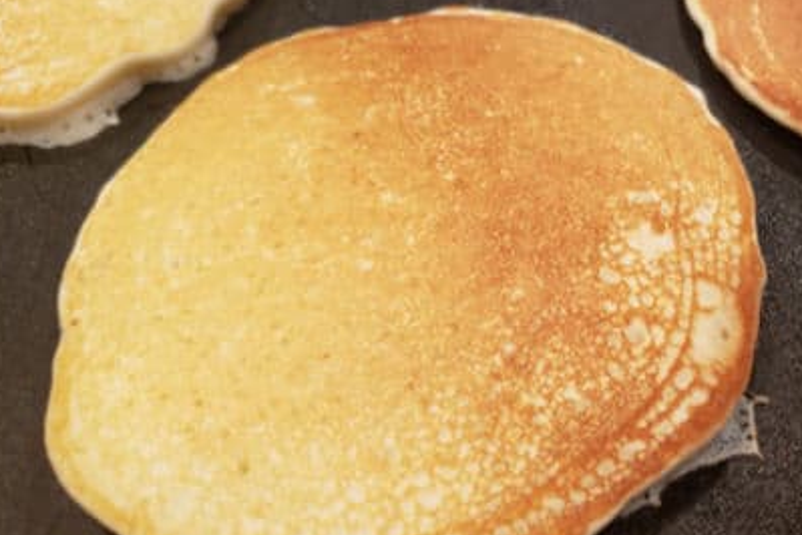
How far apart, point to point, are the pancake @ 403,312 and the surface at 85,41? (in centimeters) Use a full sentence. The Euclidean distance from the pancake @ 403,312 to the surface at 85,41 measures 10.0cm.
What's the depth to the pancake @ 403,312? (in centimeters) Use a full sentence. Seen from the camera, the pancake @ 403,312 lies at a depth of 25.7cm.
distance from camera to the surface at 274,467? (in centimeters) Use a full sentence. In this image, the depth of the surface at 274,467 is roughly 24.1cm.
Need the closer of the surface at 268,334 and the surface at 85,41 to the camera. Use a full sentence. Looking at the surface at 268,334 and the surface at 85,41, what sits nearer the lens is the surface at 268,334.
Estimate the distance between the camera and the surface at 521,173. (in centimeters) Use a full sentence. The surface at 521,173 sits 27.5cm from the camera.
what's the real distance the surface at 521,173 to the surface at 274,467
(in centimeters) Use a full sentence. The Euclidean distance from the surface at 521,173 to the surface at 274,467 measures 7.3cm.
